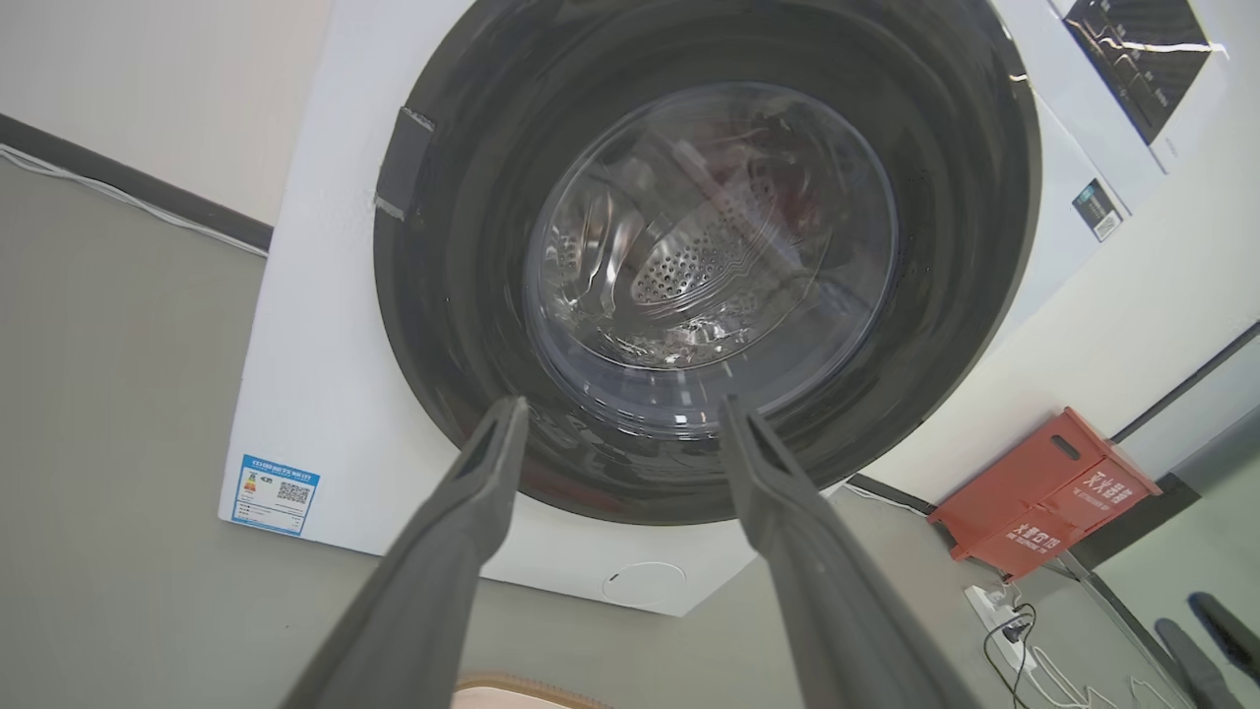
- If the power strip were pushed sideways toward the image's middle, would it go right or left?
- left
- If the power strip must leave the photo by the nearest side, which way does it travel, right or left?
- right
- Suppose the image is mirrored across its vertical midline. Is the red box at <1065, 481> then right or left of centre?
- left
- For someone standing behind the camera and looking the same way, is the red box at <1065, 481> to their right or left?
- right
